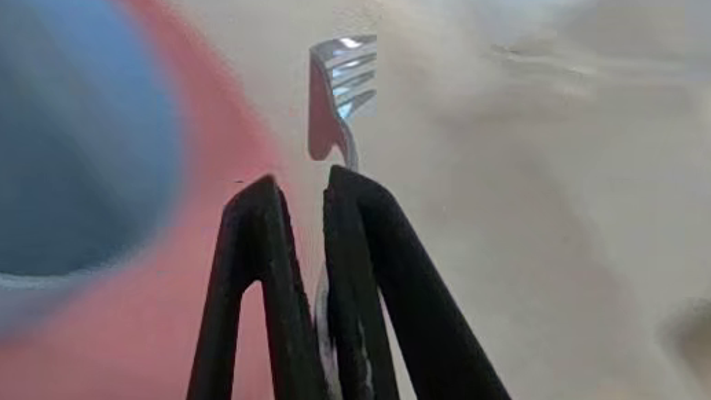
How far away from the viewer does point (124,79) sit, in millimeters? It's 255 mm away.
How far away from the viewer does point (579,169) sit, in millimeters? It's 613 mm away.
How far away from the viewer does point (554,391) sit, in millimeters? It's 449 mm away.
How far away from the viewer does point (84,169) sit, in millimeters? It's 267 mm away.
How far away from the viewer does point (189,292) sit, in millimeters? It's 285 mm away.
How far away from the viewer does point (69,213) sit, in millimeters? It's 260 mm away.
